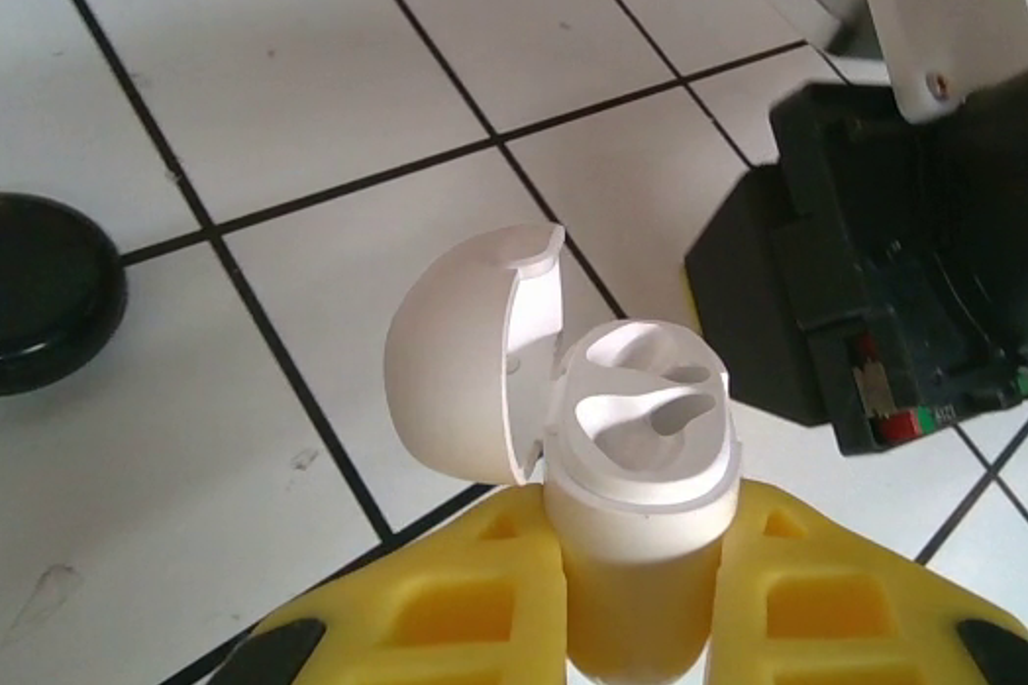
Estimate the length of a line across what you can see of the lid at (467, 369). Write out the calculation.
Actual size ≈ 2.6 cm
Edge pixels: (450, 474), (491, 232)
Size in pixels = sqrt((491 - 450)^2 + (474 - 232)^2) = 245 px
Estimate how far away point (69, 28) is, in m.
0.230
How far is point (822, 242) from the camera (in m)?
0.137
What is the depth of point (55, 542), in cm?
16.6
